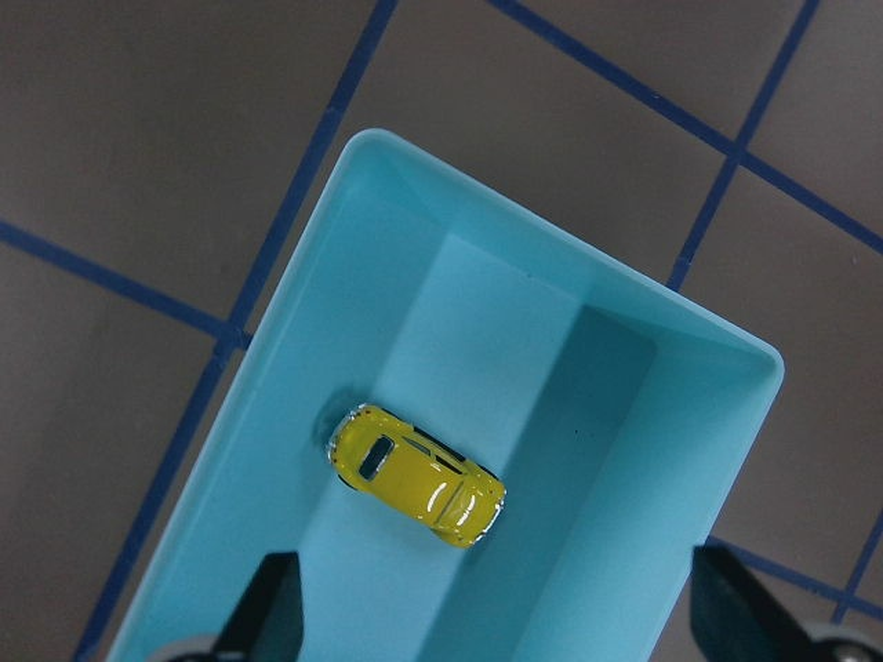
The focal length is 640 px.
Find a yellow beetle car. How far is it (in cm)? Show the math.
Position in the image: (381, 455)
Edge pixels: (336, 429), (493, 520)
Size in pixels = √((493 - 336)² + (520 - 429)²) = 181 px
True size ≈ 10.8 cm
Depth = focal length × true size / size in pixels = 640 × 10.8 / 181 = 38.2 cm
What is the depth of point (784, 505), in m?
0.45
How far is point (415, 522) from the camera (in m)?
0.39
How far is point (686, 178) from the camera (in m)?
0.41
